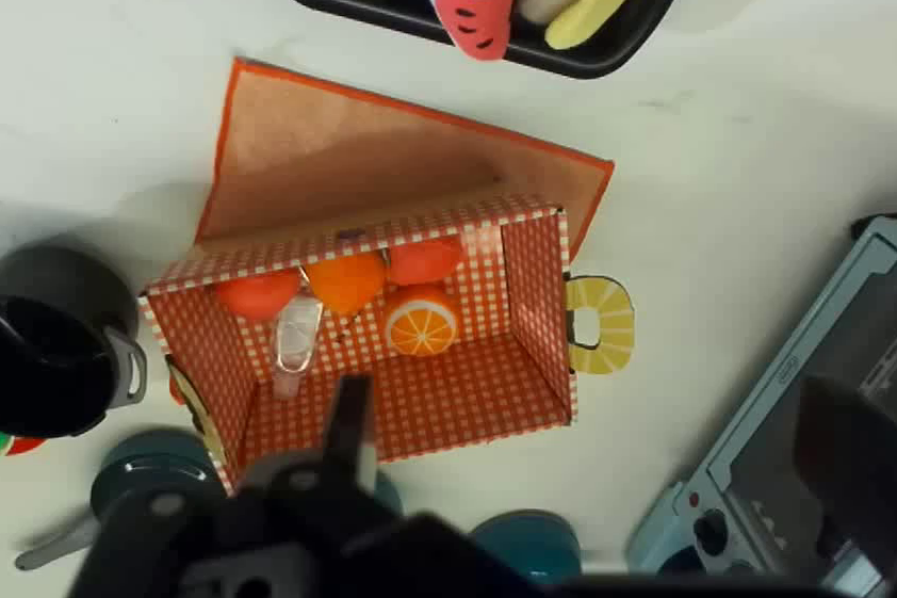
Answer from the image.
> Edge to edge, how wide is the orange slice seen at (422, 325)? Don't use digits.
five centimetres
